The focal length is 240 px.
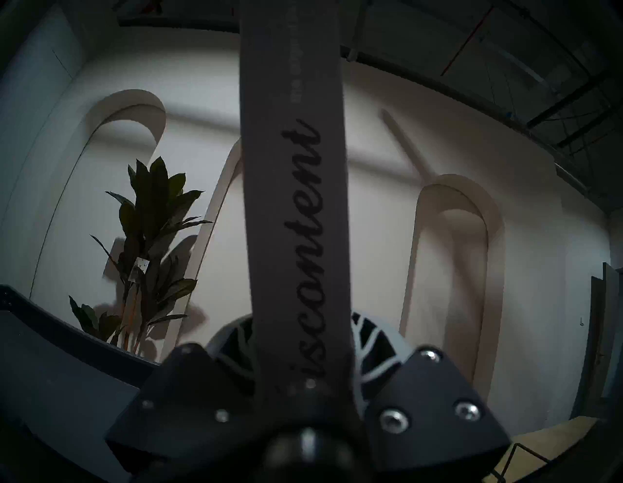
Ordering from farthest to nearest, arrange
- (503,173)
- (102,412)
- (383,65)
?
(383,65), (503,173), (102,412)

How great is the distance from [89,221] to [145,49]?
1539 millimetres

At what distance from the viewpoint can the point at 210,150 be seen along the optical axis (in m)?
1.481

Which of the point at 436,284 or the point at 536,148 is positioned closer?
the point at 436,284

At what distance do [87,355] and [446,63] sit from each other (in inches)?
190.47

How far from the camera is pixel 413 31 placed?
2871 millimetres

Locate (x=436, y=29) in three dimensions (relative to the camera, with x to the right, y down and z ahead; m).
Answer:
(1.848, -3.049, 2.741)

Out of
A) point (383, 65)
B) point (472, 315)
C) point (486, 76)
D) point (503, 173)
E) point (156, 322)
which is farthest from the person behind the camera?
point (486, 76)

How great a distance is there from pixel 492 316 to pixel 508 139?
5.312ft

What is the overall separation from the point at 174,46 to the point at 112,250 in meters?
1.748

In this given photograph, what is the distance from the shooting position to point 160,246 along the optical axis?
1.287m

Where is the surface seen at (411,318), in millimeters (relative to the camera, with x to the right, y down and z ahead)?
(713, 535, 1590)

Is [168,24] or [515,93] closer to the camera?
[168,24]

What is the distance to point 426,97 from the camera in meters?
1.836

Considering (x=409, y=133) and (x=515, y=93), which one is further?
(x=515, y=93)

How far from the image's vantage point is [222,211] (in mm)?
1603

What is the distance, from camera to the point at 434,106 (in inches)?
71.78

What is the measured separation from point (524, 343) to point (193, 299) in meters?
2.364

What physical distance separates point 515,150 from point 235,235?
254.7 cm

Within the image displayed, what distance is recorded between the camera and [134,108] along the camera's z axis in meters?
1.696

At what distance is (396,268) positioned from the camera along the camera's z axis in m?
1.456

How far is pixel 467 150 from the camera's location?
69.37 inches

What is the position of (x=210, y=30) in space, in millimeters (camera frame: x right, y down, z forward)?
(-857, -1848, 1745)
